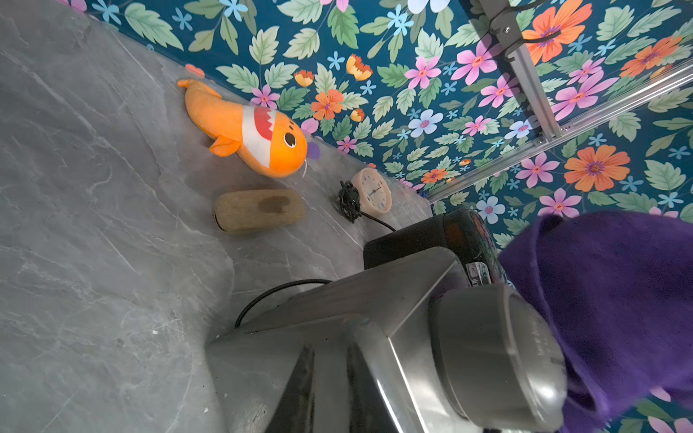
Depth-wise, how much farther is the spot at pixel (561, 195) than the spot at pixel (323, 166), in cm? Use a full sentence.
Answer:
The spot at pixel (561, 195) sits deeper in the scene than the spot at pixel (323, 166), by 10.1 centimeters.
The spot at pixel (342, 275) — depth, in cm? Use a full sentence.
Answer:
In this image, the depth of the spot at pixel (342, 275) is roughly 50.2 centimeters.
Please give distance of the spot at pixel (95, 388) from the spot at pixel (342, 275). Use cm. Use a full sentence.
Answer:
The distance separating the spot at pixel (95, 388) and the spot at pixel (342, 275) is roughly 36.8 centimeters.
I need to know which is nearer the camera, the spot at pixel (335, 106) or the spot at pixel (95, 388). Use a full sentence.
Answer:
Looking at the spot at pixel (335, 106) and the spot at pixel (95, 388), the camera sits closer to the spot at pixel (95, 388).
